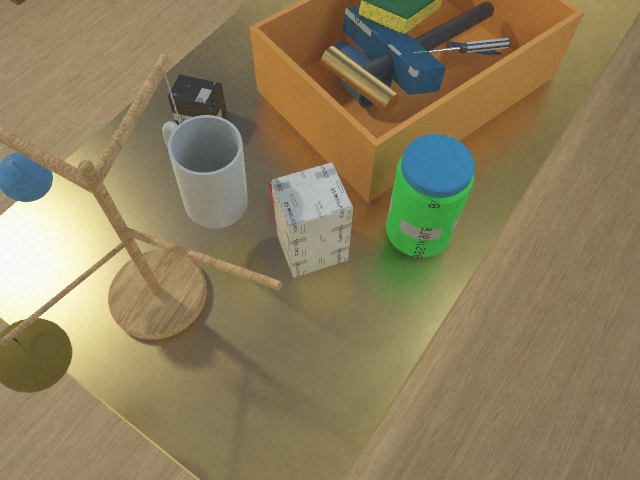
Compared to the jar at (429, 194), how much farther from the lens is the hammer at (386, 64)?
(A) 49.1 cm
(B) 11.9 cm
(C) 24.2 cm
(B)
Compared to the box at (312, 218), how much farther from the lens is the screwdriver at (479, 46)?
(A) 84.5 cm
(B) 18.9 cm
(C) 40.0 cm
(B)
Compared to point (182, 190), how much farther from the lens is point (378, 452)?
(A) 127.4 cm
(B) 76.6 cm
(B)
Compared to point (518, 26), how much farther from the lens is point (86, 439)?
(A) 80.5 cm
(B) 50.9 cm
(B)
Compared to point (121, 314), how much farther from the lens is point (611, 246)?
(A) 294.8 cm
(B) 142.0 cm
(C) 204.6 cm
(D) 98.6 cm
(D)
